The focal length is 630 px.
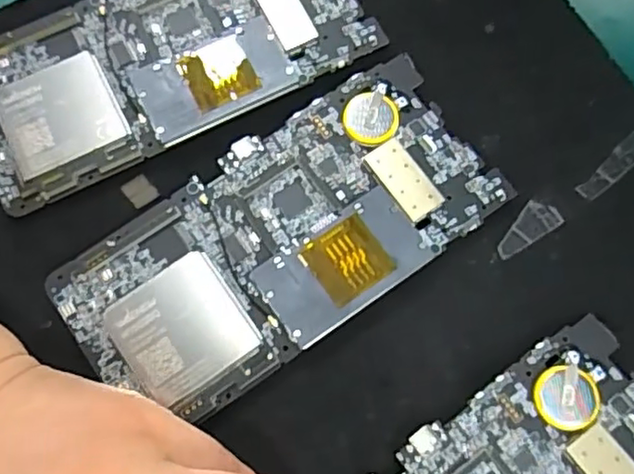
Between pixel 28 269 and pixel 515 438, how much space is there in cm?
17.9

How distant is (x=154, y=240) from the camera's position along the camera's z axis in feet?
0.736

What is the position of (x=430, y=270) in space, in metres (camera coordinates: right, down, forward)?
(0.040, 0.012, 0.225)

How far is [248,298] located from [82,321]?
0.190 ft

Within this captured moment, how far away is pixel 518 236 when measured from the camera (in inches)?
9.18

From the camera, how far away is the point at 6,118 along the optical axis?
0.761 feet

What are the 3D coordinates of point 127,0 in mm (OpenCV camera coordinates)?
(-75, -94, 247)

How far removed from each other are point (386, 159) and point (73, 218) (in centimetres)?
11.7

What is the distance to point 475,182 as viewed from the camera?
0.231 m

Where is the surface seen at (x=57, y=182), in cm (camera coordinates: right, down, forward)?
(-9.4, -2.0, 22.6)

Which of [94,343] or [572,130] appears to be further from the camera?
[572,130]

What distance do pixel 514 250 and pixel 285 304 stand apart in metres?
0.086

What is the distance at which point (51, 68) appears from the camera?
0.237 meters

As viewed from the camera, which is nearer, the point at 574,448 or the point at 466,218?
the point at 574,448

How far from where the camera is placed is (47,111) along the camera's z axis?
23.2cm

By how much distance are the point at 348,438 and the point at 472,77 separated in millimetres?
141

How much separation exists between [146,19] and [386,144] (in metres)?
0.106

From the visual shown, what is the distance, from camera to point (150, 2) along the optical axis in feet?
0.810

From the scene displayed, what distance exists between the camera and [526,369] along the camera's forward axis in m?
0.215

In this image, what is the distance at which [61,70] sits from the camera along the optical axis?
23.7 cm
